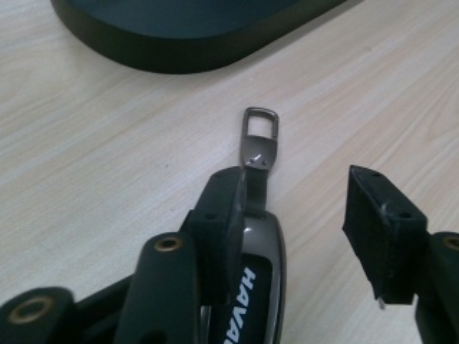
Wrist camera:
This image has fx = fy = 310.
the metal clasp - width (inches): 0.7
